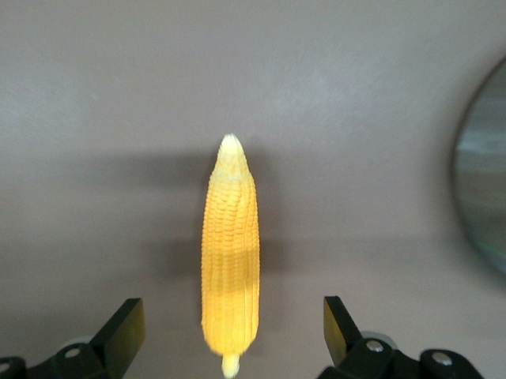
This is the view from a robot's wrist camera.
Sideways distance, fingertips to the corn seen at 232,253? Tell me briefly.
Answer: For the corn seen at 232,253: 0.6cm left.
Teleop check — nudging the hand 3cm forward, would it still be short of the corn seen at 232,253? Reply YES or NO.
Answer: YES
